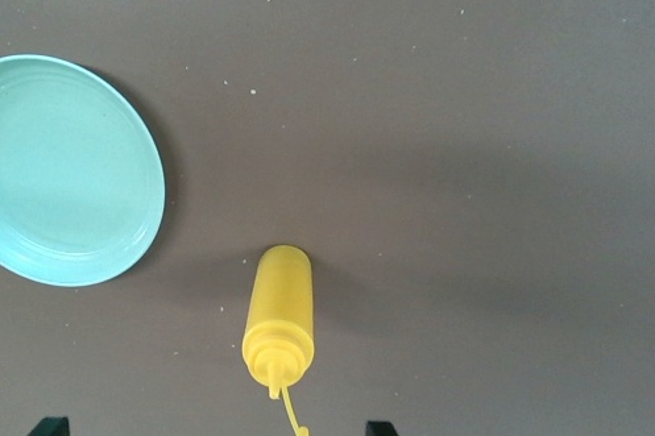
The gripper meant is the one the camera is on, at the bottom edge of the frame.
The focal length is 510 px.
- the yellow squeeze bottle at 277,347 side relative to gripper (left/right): right
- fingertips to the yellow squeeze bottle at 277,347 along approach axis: 0.16 m
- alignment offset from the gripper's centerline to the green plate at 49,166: 0.17 m left and 0.10 m up
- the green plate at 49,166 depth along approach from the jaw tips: 0.30 m
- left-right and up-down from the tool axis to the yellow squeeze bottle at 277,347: 0.03 m right and 0.02 m down
